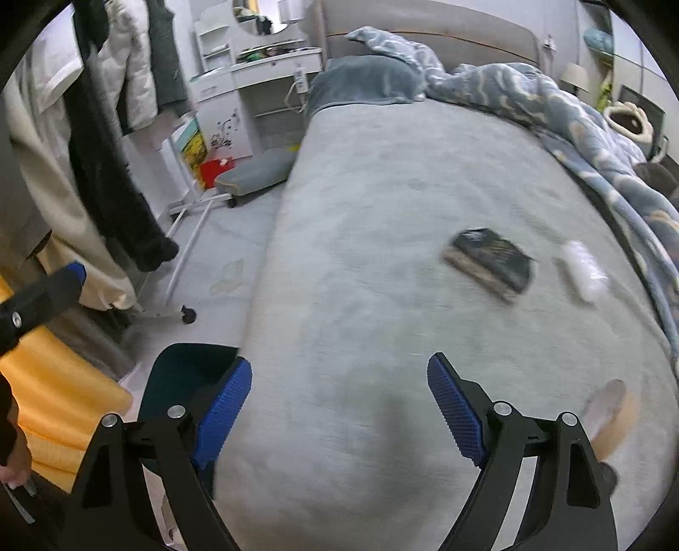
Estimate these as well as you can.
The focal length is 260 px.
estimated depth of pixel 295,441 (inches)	5.2
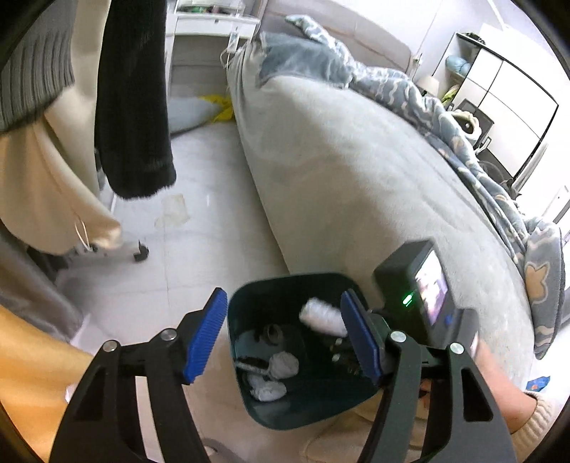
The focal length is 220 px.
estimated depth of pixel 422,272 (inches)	5.2
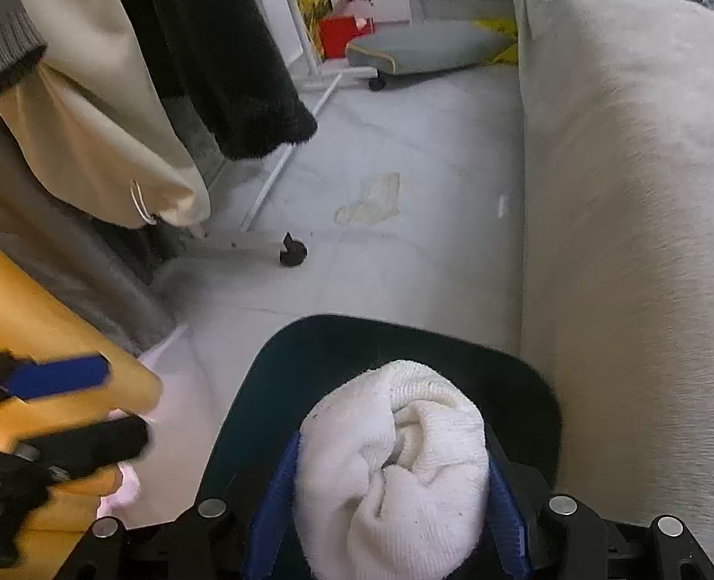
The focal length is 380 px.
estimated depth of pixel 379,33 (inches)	40.8
